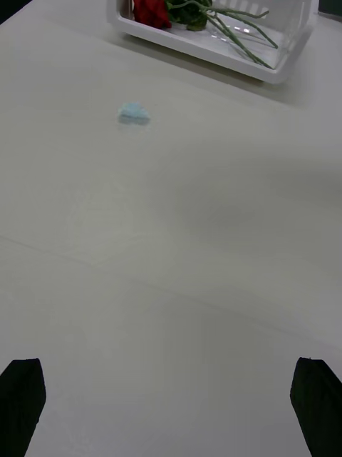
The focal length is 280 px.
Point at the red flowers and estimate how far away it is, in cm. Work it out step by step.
Position in the image: (150, 12)
Opposite edges: (134, 14), (167, 14)
Span in the image = 167 - 134 = 33 px
Physical span: about 6.6 cm
Distance = focal length * physical span / span in the image = 280 * 6.6 / 33 = 56.0 cm
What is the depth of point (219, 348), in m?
0.298
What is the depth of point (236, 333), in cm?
30.9
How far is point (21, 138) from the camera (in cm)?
39.9
